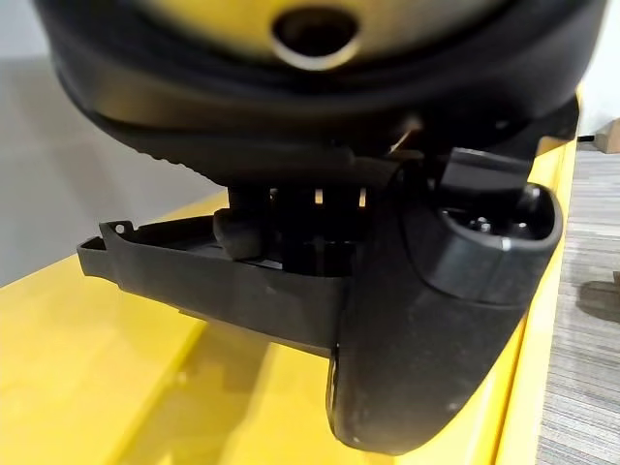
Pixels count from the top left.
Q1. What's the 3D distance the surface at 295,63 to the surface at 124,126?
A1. 0.040 m

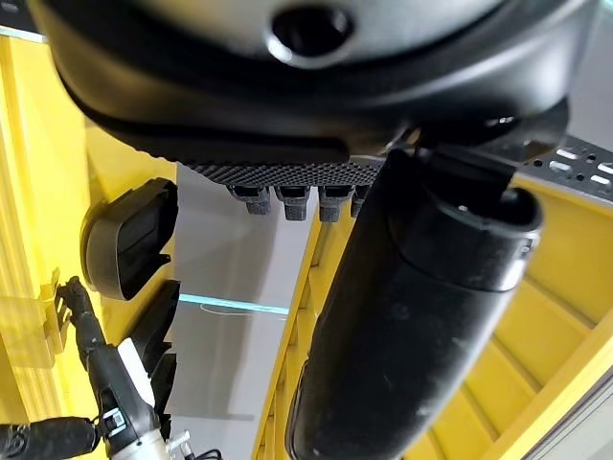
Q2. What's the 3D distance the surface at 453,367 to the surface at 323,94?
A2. 0.071 m

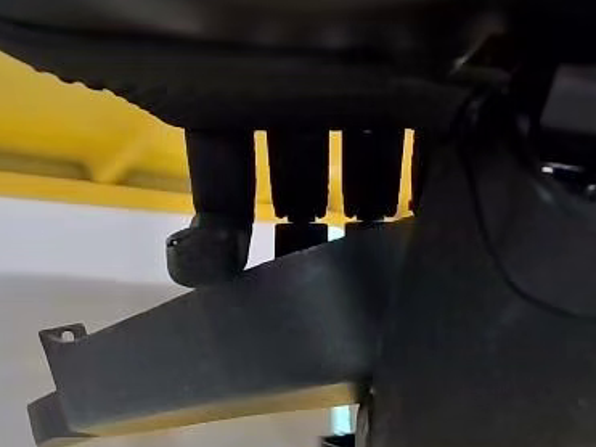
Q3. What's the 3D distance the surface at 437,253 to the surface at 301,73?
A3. 0.033 m

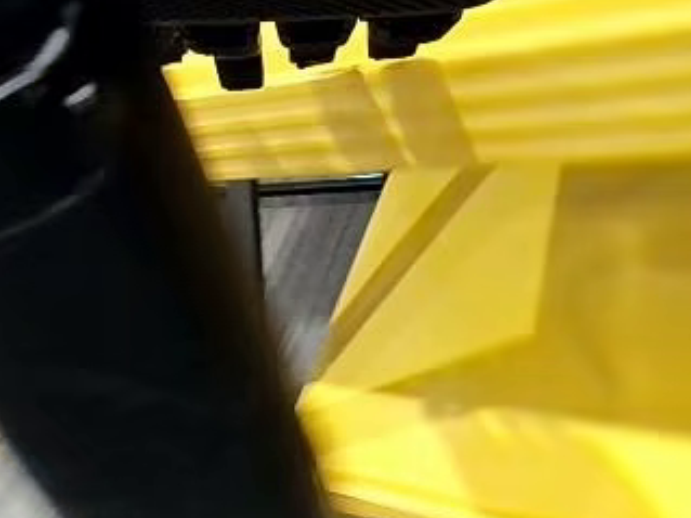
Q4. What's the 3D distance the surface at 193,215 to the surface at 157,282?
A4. 0.008 m

